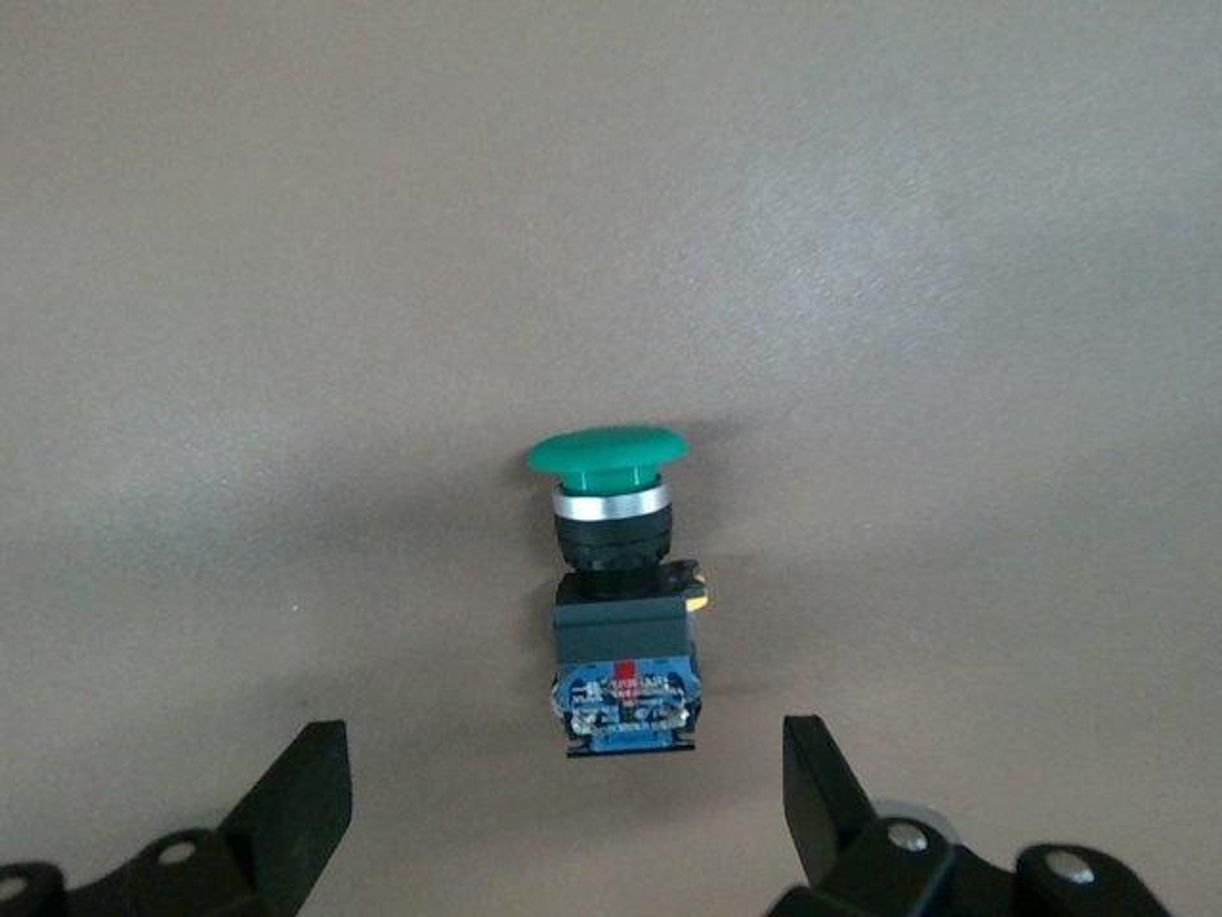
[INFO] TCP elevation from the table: 4.3 cm.
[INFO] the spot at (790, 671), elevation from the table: 0.0 cm.
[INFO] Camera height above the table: 20.0 cm.
